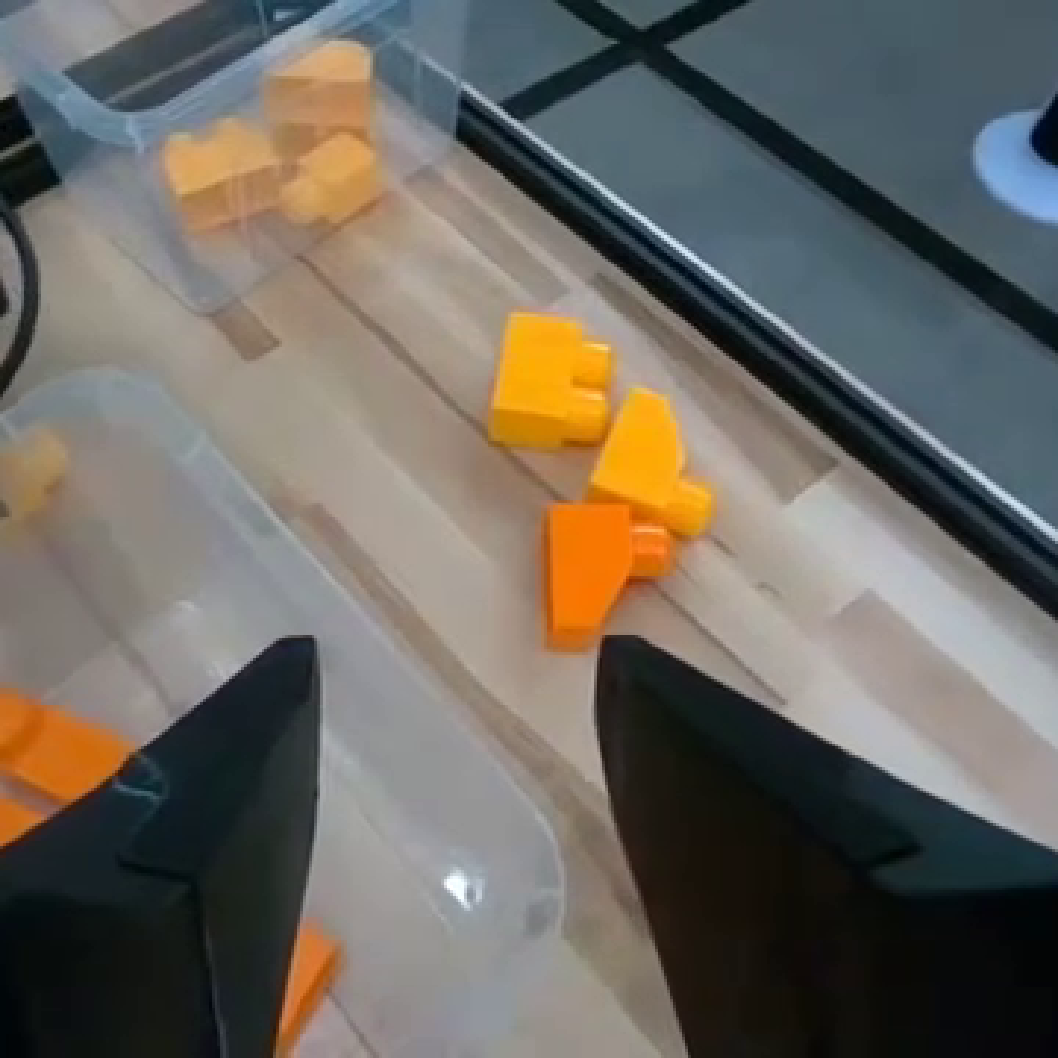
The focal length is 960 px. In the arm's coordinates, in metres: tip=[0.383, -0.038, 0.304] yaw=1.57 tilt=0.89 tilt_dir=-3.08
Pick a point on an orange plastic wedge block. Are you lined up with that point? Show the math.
Orange plastic wedge block: at (606, 548)
Going straight down, the gripper lands at: (481, 964)
Error right in the picture ~ 0.065 m
Error up in the picture ~ 0.170 m
Picture right, in the arm's axes = (cos(yaw), sin(yaw)) = (cos(1.57), sin(1.57)) = (0.001, 1.000)
Picture up, in the arm's axes = (-sin(yaw), cos(yaw)) = (-1.000, 0.001)
Move = error right * picture right + error up * picture up = 0.065 * (0.001, 1.000) + 0.170 * (-1.000, 0.001) = (-0.170, 0.065) m
Target = tip + move = (0.383, -0.038) + (-0.170, 0.065) = (0.213, 0.027) m
Distance to move = sqrt((-0.170)**2 + 0.065**2) = 0.182 m
Lined up (within 0.02 m)? 0.182 >= 0.02, so no
